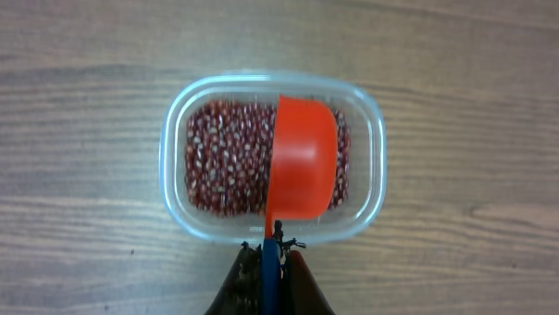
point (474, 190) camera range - 31.0 cm.
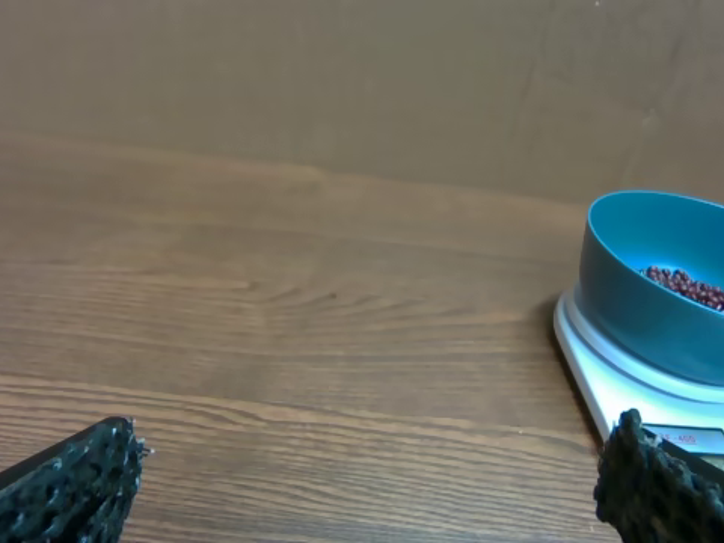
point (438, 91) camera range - 55.0 cm.
